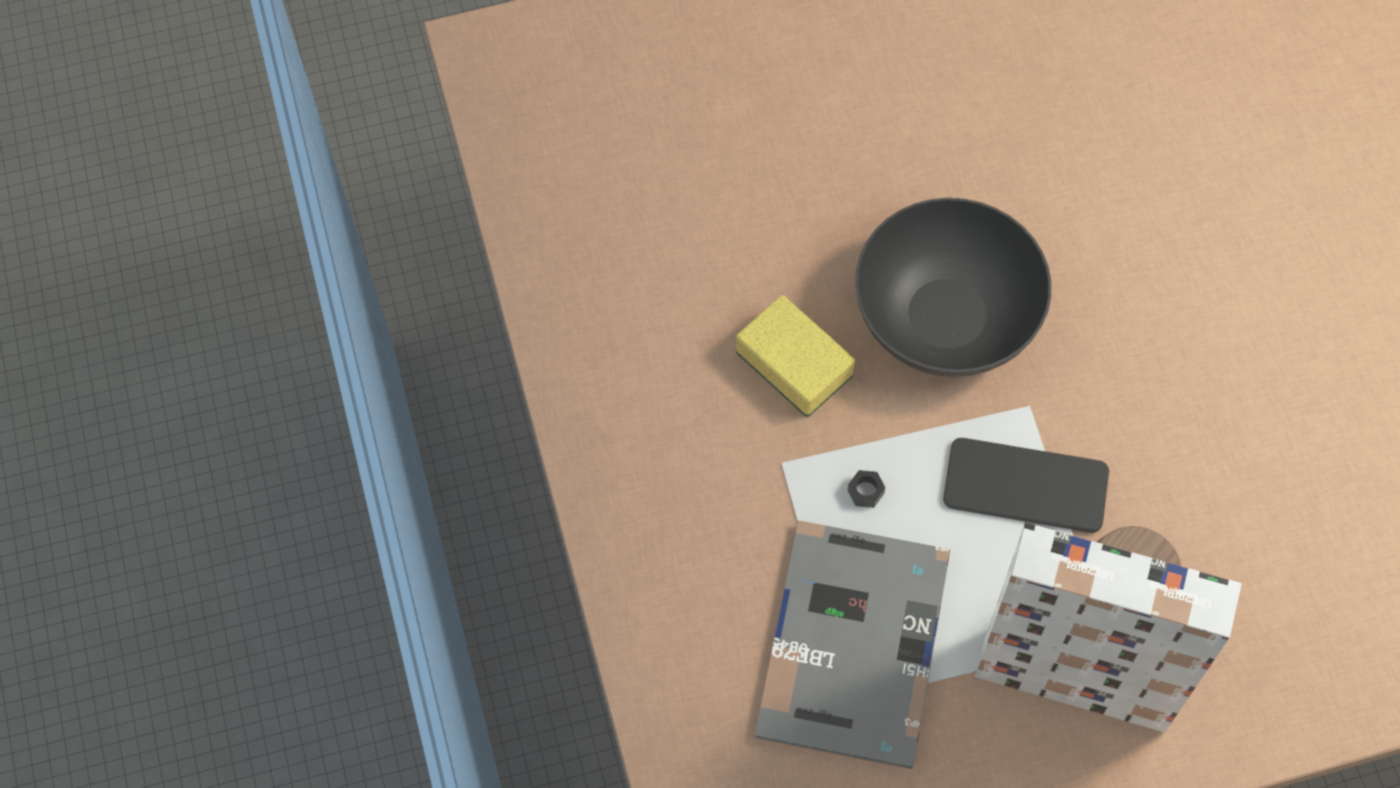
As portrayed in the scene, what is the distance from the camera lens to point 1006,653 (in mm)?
1979

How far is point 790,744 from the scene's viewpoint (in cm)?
204.0

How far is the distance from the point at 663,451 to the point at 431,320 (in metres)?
0.984

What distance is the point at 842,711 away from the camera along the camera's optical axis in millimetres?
2044

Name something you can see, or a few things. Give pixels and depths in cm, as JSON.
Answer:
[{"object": "phone", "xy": [1026, 485], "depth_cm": 213.8}, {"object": "nut", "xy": [870, 479], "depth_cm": 214.0}]

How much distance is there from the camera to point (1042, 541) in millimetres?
1815

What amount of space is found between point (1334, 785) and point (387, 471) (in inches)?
57.20

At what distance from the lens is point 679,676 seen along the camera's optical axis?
6.798ft

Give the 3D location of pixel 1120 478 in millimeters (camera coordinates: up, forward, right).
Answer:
(-84, 2151, 417)

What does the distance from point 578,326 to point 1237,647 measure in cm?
72.7

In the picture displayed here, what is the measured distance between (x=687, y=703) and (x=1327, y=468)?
26.68 inches

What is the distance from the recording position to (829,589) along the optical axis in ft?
6.870

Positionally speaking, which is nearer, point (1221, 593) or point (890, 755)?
point (1221, 593)

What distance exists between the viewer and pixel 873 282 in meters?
2.209

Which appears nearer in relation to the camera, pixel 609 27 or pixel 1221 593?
pixel 1221 593

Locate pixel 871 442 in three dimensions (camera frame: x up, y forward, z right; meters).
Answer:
(-0.048, 2.168, 0.171)

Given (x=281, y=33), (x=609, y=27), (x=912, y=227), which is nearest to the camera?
(x=281, y=33)

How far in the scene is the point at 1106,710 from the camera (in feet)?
6.678
